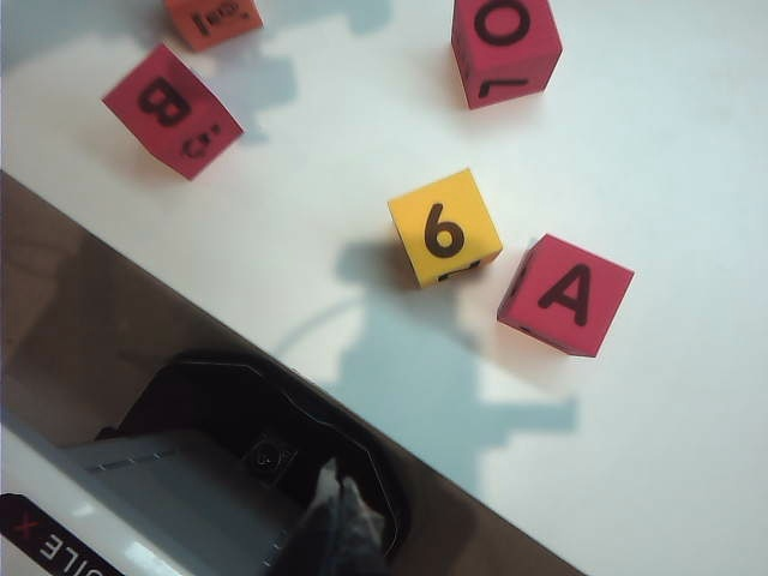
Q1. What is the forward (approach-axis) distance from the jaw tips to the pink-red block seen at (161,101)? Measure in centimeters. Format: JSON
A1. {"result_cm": 26.4}

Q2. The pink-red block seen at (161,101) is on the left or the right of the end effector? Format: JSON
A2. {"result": "left"}

